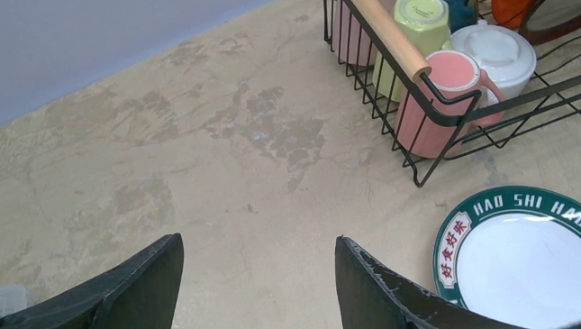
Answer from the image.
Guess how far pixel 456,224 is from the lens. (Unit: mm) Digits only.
425

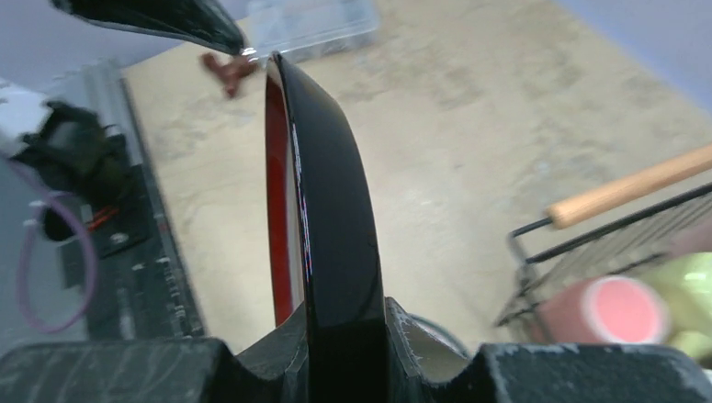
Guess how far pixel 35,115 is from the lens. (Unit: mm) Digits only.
429

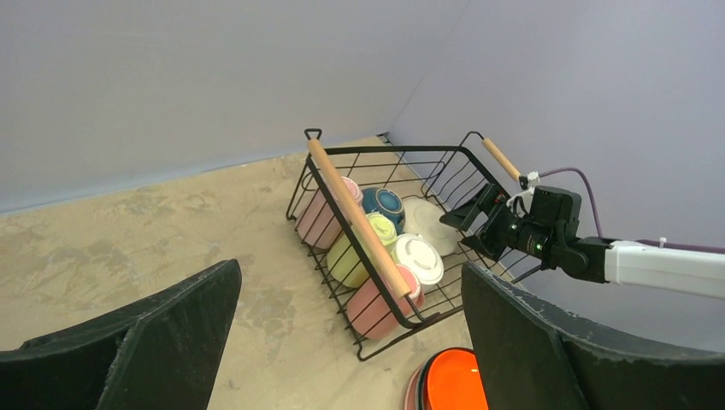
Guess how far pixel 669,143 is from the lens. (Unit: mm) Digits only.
658

